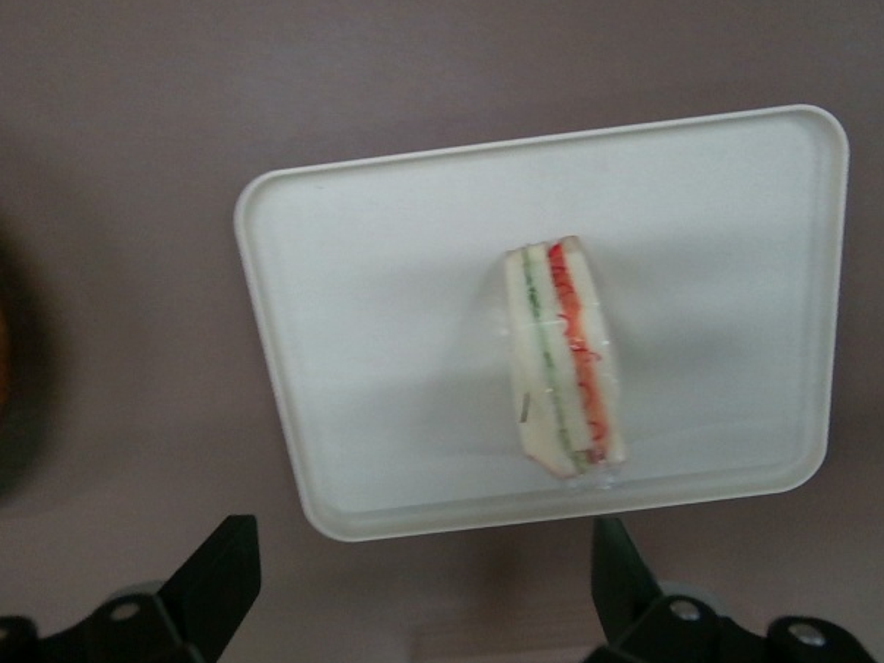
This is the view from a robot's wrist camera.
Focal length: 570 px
The distance separating the sandwich from the fingertips is 184 mm.
Straight-line range from the fingertips to the tray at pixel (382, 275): 235 mm.
